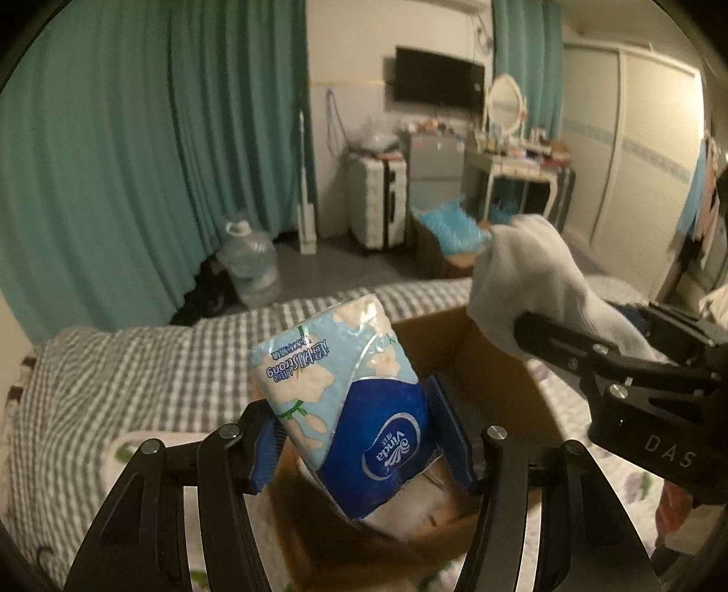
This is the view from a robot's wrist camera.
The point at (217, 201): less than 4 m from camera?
yes

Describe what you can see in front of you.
Your gripper is holding a blue Vinda tissue pack over an open cardboard box, with a gloved hand and another black gripper marked DAS to the right. Behind them are checkered bedding, green curtains, a white suitcase, a large clear water bottle and a dressing table with an oval mirror. A dark television hangs on the far wall, and a white sliding-door wardrobe stands on the right.

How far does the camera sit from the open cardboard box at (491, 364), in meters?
0.24 m

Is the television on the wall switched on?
No, its screen is dark.

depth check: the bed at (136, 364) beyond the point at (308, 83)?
no

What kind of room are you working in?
A bedroom

